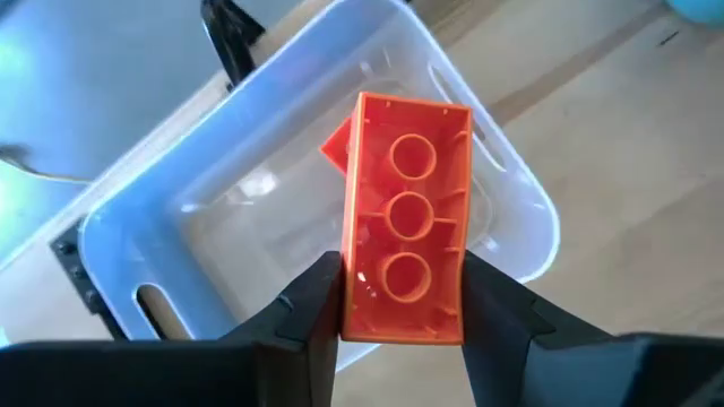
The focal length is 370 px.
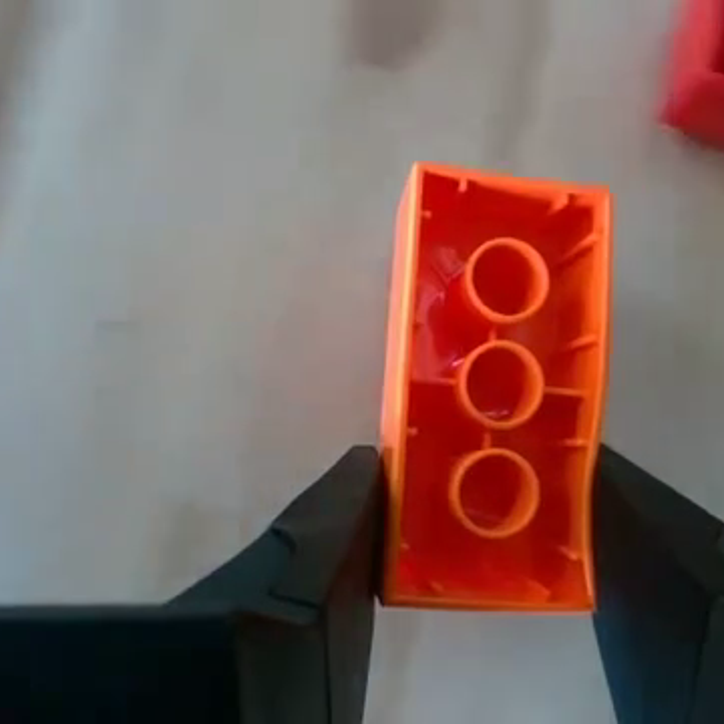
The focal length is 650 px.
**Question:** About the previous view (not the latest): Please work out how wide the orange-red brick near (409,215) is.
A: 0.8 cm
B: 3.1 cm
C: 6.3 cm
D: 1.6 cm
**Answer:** B: 3.1 cm

